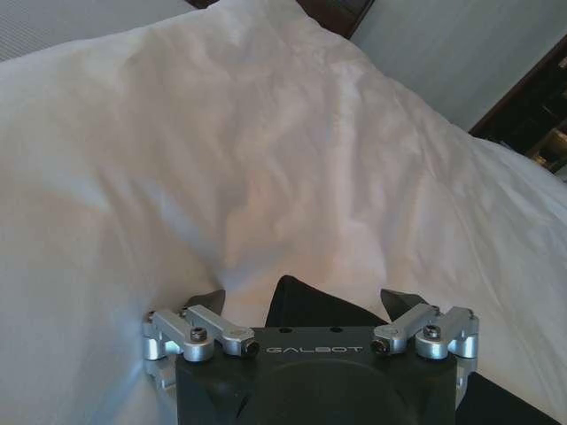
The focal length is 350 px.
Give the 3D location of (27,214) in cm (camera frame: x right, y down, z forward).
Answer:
(-9.4, -0.1, 12.7)

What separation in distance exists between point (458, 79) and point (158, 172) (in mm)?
3666

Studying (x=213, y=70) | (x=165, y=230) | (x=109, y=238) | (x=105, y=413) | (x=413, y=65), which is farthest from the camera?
(x=413, y=65)

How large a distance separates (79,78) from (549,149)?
270.2 cm

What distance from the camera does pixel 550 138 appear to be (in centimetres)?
220.3

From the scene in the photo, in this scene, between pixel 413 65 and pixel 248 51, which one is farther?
pixel 413 65

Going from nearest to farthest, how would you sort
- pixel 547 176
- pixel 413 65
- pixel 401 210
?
1. pixel 401 210
2. pixel 547 176
3. pixel 413 65

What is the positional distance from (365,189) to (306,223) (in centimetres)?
13.5

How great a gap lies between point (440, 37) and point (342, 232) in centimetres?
339.2

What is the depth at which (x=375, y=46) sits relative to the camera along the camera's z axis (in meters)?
3.101

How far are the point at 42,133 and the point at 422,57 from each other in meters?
3.545

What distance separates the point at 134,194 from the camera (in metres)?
0.169

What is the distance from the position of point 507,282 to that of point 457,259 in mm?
99

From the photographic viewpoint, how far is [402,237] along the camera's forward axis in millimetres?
368

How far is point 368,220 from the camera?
0.346 m

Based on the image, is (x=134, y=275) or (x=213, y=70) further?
(x=213, y=70)

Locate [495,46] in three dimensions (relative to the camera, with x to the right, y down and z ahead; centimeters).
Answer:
(183.8, -149.3, 303.2)

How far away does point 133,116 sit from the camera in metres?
0.206

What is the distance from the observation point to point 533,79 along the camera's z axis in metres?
3.028

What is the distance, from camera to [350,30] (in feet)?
8.544

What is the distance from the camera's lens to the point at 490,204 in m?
0.697

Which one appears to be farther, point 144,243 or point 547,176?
point 547,176

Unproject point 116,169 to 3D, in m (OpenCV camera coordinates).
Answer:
(-0.082, -0.023, 0.169)
